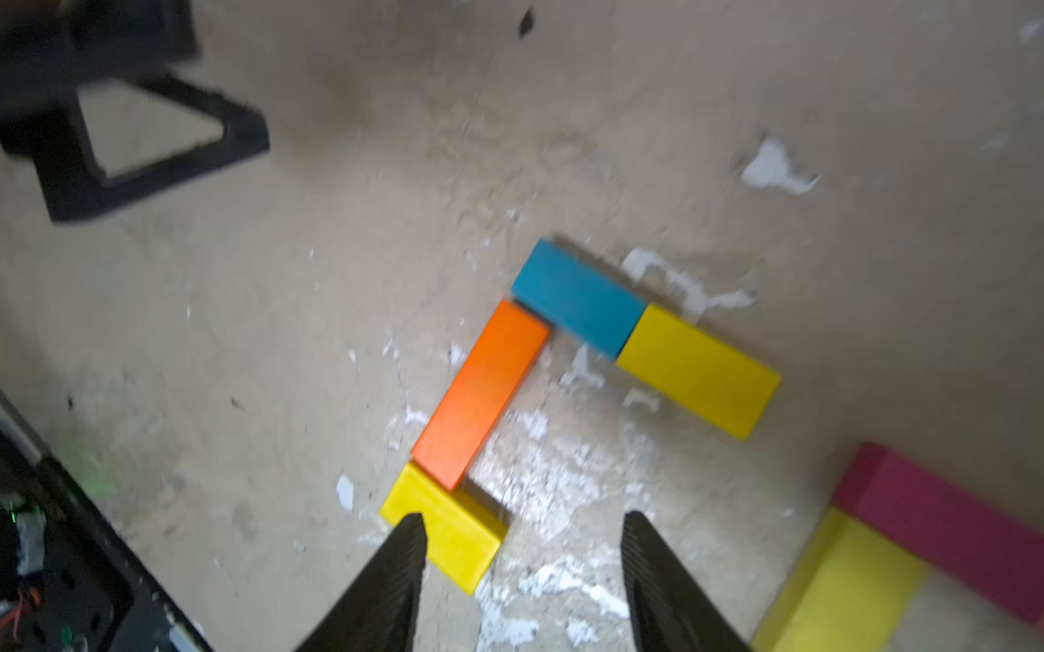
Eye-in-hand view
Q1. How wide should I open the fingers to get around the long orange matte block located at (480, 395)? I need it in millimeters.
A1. Approximately 29 millimeters

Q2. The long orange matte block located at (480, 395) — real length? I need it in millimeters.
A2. Approximately 91 millimeters

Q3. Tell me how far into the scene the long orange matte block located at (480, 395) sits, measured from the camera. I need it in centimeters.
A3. Approximately 18 centimeters

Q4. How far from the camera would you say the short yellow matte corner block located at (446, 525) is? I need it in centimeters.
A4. Approximately 18 centimeters

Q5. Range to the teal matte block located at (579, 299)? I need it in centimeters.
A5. Approximately 18 centimeters

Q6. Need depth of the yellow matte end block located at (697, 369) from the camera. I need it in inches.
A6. Approximately 6 inches

